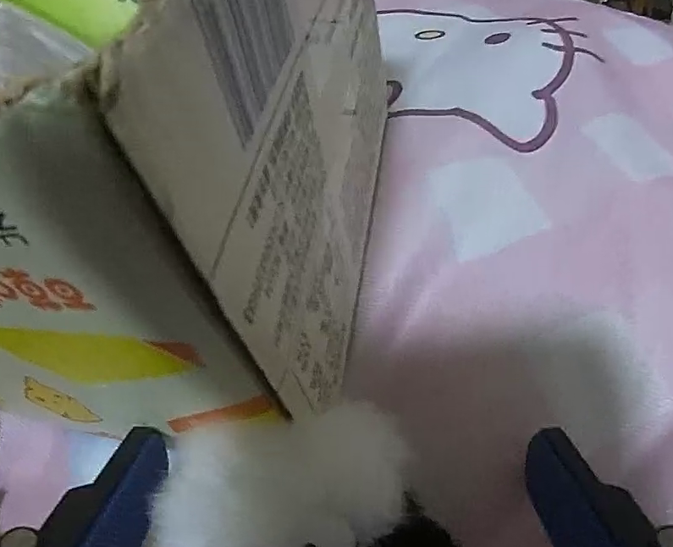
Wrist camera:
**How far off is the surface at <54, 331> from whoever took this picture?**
2.8 in

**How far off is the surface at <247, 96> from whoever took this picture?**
2.6 in

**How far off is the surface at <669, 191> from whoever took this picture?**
6.2 in

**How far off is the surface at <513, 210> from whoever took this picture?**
6.5 in

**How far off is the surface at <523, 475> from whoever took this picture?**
4.6 in

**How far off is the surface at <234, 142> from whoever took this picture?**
2.5 in

